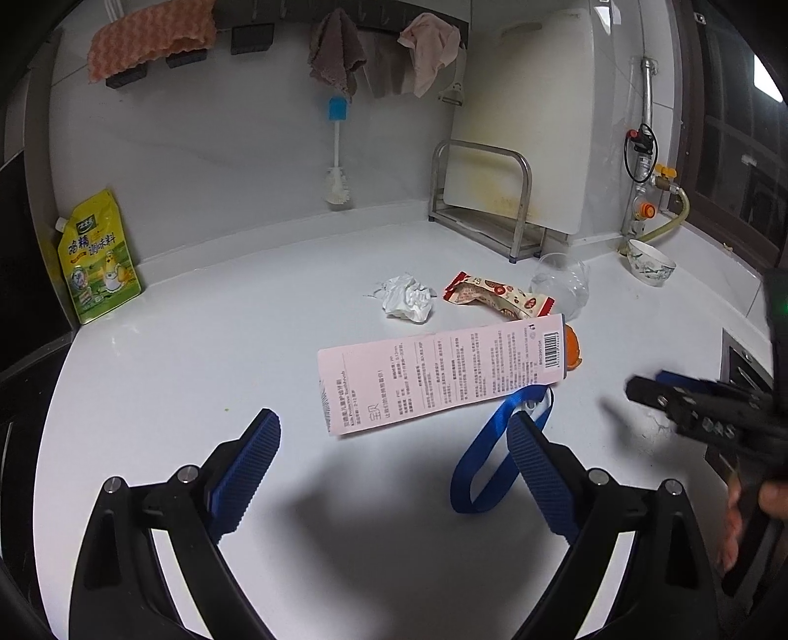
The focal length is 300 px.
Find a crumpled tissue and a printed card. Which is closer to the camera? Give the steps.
Crumpled tissue: at (406, 298), depth ≈ 29.4 cm
Printed card: at (440, 376), depth ≈ 20.3 cm
Compare the depths: 20.3 < 29.4
Closer: printed card
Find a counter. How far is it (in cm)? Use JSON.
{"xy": [196, 394], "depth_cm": 21.2}
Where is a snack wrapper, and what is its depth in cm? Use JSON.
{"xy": [495, 295], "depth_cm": 29.6}
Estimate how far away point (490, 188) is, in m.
0.429
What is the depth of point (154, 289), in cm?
35.0
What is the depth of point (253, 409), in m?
0.207
